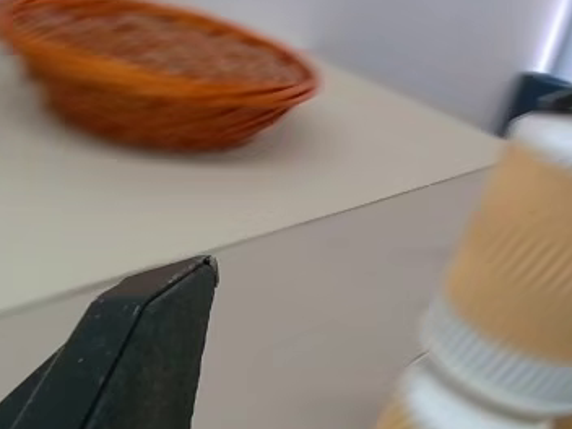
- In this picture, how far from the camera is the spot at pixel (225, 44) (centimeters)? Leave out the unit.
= 70.1
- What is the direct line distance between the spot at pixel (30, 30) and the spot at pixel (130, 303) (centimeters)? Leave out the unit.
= 58.4
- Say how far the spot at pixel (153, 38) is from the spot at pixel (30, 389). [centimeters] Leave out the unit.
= 65.7
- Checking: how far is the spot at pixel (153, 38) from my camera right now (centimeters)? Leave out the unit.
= 68.6
